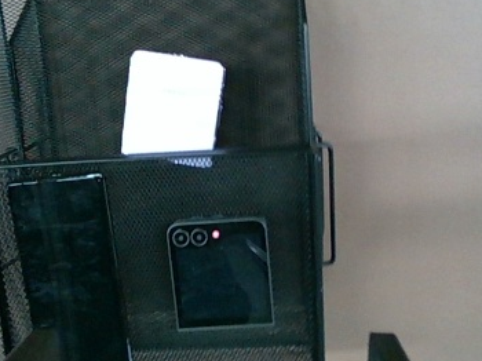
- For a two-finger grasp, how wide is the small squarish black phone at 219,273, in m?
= 0.070
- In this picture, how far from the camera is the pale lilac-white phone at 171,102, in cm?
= 43.3
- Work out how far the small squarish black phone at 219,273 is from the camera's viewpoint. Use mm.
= 387
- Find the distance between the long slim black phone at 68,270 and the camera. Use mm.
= 390
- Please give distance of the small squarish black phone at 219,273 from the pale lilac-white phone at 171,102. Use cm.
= 14.3
